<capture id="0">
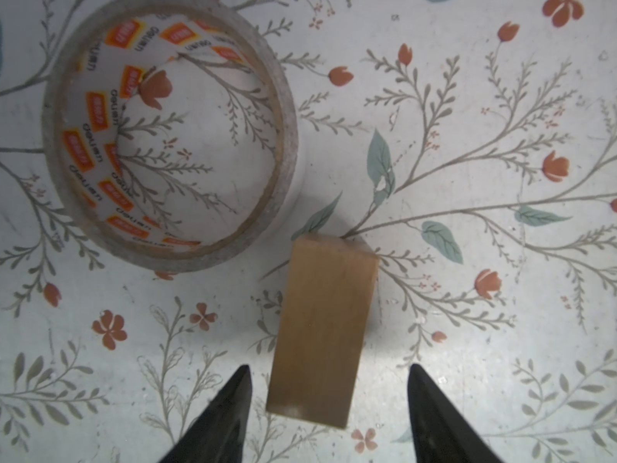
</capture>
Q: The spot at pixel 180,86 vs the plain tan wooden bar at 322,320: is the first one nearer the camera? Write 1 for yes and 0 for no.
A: 0
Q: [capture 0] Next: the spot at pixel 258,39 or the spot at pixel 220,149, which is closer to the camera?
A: The spot at pixel 258,39
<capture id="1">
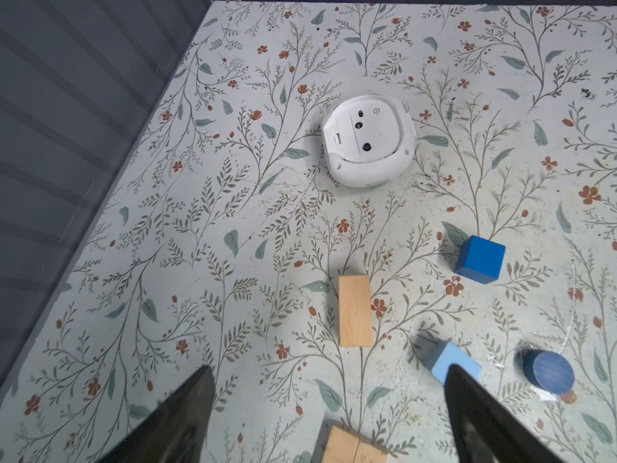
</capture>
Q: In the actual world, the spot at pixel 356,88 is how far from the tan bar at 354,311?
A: ~27.5cm
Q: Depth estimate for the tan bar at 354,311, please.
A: ~23.5cm
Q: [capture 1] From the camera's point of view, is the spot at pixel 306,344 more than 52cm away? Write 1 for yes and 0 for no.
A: 0
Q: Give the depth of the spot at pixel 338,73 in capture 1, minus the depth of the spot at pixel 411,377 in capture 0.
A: 27.3cm
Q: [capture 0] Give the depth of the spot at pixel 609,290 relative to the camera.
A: ~10.2cm
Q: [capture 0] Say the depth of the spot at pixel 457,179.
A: ~10.6cm
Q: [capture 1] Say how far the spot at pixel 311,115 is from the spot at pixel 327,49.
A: ~11.0cm
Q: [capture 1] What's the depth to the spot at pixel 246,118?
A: ~37.6cm
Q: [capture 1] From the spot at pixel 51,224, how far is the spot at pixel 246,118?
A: ~28.7cm
